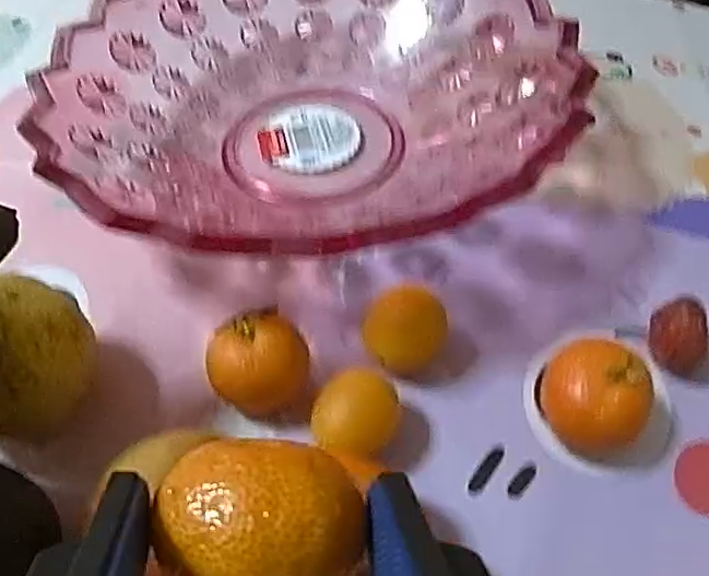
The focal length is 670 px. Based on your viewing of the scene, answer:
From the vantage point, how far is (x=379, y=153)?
353 mm

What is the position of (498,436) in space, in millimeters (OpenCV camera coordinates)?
(58, 58, 256)

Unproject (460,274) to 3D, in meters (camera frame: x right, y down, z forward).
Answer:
(0.049, -0.006, 0.304)

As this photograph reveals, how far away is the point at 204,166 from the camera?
344 mm

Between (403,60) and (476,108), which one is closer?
(476,108)

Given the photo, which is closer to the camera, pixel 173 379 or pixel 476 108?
pixel 173 379

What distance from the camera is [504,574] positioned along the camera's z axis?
0.730 ft

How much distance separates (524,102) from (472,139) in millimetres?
33

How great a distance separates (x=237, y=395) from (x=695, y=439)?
0.190 metres

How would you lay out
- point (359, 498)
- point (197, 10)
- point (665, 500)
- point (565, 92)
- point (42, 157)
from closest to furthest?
point (359, 498), point (665, 500), point (42, 157), point (565, 92), point (197, 10)

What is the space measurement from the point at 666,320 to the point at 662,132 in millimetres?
160

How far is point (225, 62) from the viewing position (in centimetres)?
38.4

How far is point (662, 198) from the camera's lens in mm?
334

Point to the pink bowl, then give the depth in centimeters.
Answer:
(310, 110), 37.2 centimeters

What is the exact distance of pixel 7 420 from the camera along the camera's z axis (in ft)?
0.758

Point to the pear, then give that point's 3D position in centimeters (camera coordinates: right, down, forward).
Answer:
(12, 356), at (-12.6, 2.5, 22.4)

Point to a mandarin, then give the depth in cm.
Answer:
(256, 526), 10.6 cm

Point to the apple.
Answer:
(146, 455)

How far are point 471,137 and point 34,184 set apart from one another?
244mm

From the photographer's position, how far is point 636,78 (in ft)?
1.317

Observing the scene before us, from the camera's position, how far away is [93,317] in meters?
0.293
